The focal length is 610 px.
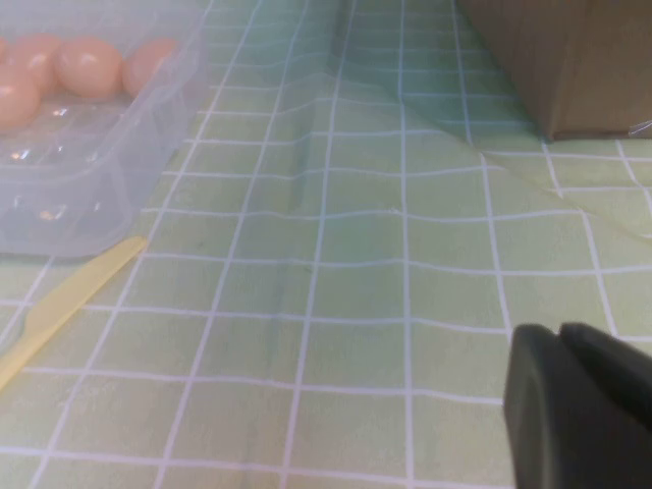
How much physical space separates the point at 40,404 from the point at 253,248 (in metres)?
0.13

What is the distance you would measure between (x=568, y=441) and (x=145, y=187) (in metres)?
0.32

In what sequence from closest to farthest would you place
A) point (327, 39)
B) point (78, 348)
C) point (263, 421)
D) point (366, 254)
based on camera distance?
point (263, 421) < point (78, 348) < point (366, 254) < point (327, 39)

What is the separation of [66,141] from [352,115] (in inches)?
7.51

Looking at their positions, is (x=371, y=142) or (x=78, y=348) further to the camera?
(x=371, y=142)

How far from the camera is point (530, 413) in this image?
0.285 feet

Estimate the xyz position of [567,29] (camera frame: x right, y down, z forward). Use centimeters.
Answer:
(14.2, -12.7, 35.3)

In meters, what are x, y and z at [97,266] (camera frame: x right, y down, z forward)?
(-0.115, 0.008, 0.324)

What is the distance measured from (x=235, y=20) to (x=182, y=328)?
0.37 metres

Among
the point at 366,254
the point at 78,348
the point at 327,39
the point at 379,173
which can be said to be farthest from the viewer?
the point at 327,39

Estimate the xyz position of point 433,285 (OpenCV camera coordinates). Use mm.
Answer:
(57, 17, 302)

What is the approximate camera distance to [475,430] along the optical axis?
24.3cm

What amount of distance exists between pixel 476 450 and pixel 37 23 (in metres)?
0.42

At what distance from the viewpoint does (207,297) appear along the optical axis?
303mm

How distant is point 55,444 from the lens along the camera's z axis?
0.25 m

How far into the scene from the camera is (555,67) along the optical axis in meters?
0.37

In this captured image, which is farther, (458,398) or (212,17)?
(212,17)

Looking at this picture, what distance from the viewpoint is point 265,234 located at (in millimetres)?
338

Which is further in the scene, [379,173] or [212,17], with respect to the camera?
[212,17]

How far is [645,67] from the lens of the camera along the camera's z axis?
36.1cm

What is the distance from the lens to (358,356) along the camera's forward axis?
0.893 ft

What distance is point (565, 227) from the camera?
12.91 inches

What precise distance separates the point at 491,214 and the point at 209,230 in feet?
0.51
